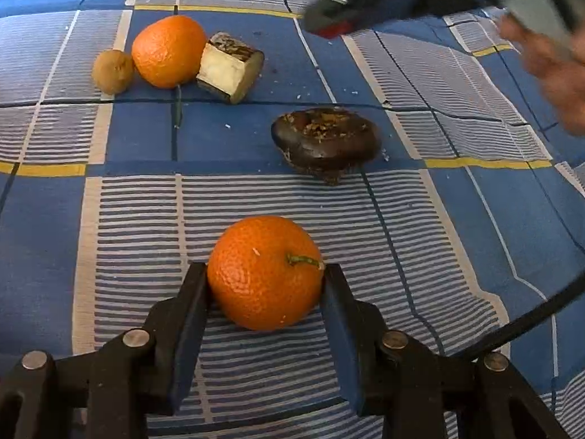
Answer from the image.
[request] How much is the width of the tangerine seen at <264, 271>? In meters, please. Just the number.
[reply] 0.04
